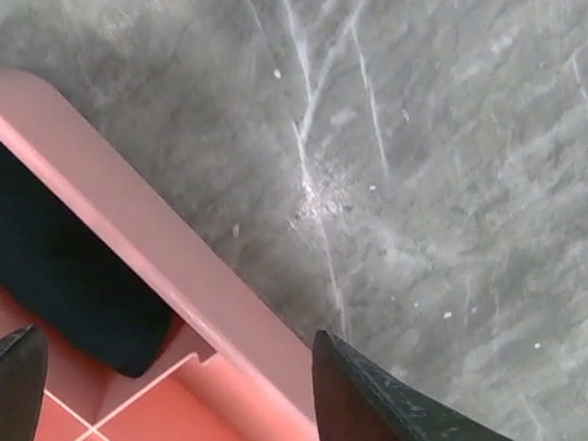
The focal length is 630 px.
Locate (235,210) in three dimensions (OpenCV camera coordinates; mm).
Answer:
(-24, -4, 250)

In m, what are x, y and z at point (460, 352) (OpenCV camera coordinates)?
(0.072, 0.059, 0.286)

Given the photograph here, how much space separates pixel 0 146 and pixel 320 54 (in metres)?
0.117

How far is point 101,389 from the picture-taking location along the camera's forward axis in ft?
0.689

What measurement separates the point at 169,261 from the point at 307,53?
0.097 m

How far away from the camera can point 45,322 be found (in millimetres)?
198

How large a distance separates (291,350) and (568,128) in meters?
0.132

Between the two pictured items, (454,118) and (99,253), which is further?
(454,118)

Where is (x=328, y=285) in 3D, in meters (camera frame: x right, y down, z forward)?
(0.013, 0.028, 0.267)

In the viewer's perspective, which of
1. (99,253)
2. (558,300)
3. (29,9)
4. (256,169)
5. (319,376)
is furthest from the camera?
(558,300)

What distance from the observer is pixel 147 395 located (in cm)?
24.4

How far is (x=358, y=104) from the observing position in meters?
0.241

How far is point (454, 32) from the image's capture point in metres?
0.236

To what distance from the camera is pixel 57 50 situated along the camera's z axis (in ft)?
0.724

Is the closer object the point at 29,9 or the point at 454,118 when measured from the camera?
the point at 29,9

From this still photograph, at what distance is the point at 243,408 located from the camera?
28.2cm

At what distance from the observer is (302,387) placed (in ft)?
0.674

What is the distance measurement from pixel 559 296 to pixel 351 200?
10.1 centimetres

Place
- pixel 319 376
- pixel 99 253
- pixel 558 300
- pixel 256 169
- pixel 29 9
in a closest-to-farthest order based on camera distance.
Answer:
pixel 319 376, pixel 99 253, pixel 29 9, pixel 256 169, pixel 558 300

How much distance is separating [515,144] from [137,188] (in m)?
0.144

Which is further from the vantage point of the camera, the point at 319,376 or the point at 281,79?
the point at 281,79

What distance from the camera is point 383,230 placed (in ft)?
0.855

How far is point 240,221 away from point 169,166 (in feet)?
0.118
